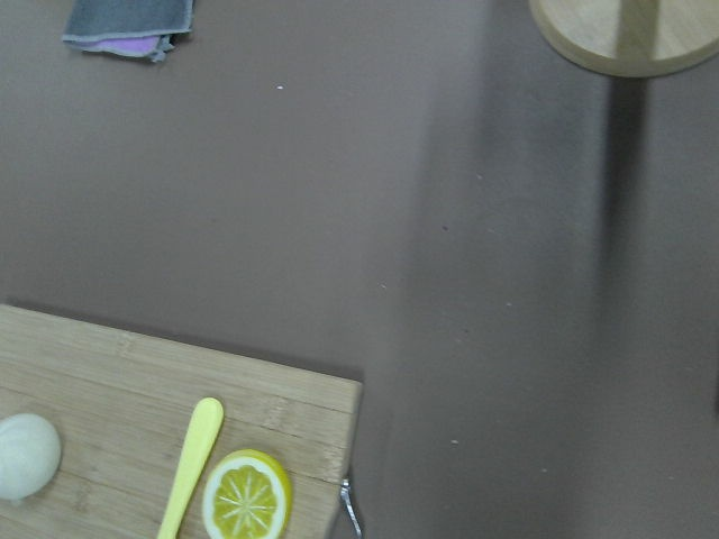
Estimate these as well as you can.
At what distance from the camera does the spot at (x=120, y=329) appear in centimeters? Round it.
42 centimeters
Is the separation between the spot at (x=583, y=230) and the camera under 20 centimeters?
nope
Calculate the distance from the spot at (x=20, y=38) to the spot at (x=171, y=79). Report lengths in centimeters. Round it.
20 centimeters
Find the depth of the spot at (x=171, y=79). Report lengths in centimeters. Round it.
46 centimeters
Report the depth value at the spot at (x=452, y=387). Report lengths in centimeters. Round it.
34 centimeters
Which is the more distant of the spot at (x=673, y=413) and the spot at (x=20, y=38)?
the spot at (x=20, y=38)
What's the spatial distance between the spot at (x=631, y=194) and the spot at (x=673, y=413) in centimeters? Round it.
14 centimeters
